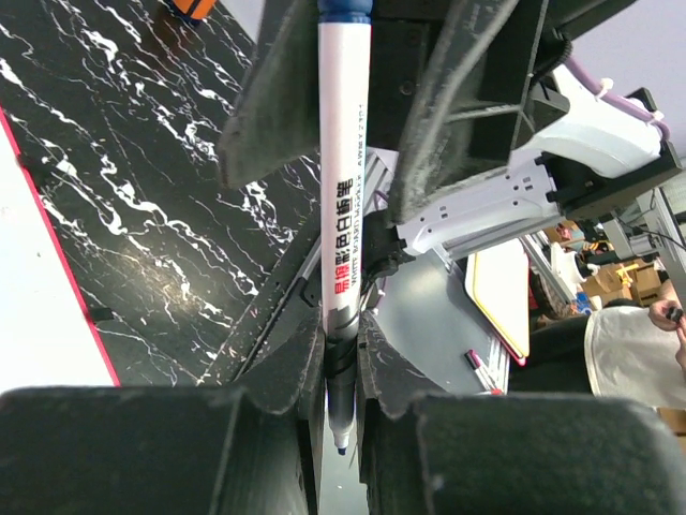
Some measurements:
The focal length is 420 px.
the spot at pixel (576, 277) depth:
143.7 cm
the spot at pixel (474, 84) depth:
14.6 cm
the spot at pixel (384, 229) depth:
57.3 cm
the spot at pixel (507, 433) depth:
3.2 cm
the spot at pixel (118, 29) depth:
53.6 cm
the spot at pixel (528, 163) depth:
48.6 cm
